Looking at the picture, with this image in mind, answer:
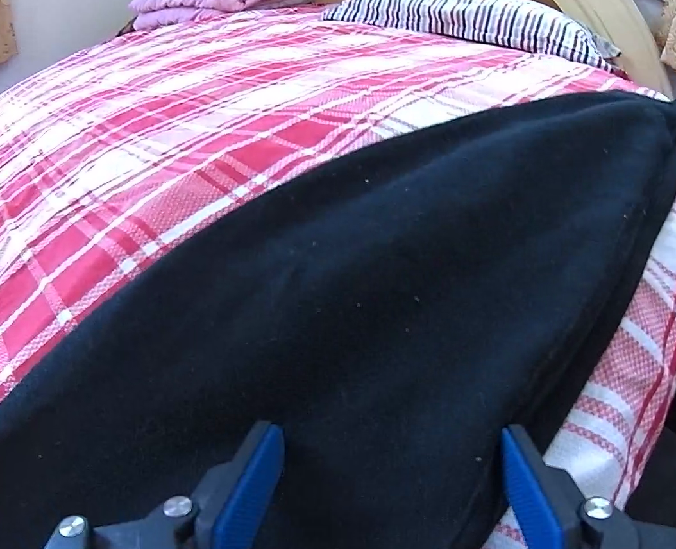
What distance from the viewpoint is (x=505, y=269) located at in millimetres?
145

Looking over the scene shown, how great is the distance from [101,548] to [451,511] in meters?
0.09

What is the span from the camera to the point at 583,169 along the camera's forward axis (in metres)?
0.18

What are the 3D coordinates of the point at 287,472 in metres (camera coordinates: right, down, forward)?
(-0.016, 0.056, 0.101)

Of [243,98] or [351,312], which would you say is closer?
[351,312]

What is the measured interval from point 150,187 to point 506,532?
0.804 ft

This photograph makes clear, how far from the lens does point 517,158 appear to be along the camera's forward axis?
0.598ft

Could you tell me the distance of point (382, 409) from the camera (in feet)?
0.37

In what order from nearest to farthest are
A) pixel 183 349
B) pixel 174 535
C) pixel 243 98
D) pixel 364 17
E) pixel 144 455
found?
pixel 174 535 → pixel 144 455 → pixel 183 349 → pixel 243 98 → pixel 364 17

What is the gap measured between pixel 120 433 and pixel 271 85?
35.4cm

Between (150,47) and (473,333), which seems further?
(150,47)

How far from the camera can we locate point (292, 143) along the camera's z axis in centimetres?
24.2

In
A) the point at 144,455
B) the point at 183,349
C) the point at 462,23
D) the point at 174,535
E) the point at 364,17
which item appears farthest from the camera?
the point at 364,17

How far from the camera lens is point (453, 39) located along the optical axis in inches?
25.62

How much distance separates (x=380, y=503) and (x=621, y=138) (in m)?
0.26

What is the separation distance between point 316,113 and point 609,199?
0.21m

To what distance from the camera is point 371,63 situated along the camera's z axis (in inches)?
16.88

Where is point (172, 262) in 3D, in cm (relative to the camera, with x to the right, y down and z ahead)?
(-6.3, -0.6, 14.0)

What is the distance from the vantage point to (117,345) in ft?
0.38

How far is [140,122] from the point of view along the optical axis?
0.31 m

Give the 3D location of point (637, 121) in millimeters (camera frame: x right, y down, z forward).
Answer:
(209, -122, 208)

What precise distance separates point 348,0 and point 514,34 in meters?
0.40

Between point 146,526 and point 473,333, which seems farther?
point 473,333
